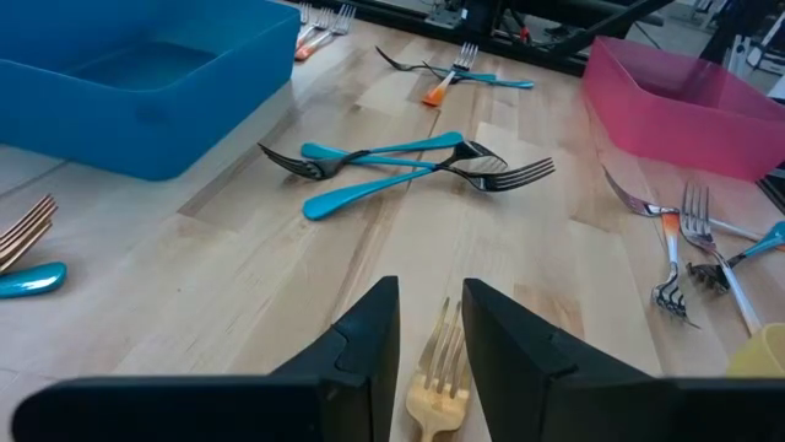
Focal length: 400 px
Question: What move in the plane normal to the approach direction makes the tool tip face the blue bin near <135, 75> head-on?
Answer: Shift 26.6 centimetres left and 6.1 centimetres up.

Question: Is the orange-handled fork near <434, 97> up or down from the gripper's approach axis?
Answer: It's up in the gripper's frame.

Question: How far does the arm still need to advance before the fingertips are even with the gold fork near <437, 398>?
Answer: 4.8 centimetres ahead.

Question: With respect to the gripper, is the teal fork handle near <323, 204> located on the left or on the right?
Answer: Confirmed: left.

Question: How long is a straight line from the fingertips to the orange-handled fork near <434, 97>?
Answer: That's about 39.0 centimetres.

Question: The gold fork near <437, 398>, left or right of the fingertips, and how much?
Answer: 0.9 centimetres right or so.

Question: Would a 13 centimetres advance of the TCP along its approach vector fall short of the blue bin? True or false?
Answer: true

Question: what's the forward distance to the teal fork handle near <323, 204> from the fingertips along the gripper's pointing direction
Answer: 16.6 centimetres along the approach axis.

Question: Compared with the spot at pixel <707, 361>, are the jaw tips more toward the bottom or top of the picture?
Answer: The jaw tips are closer to the top edge than the spot at pixel <707, 361>.

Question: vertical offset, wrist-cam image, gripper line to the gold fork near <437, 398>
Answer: Offset is 8.2 centimetres down.

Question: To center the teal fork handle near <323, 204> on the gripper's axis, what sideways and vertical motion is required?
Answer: Shift 6.1 centimetres left and 2.5 centimetres down.

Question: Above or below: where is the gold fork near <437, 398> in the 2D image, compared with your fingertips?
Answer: In the 2D image, the gold fork near <437, 398> is below the fingertips.

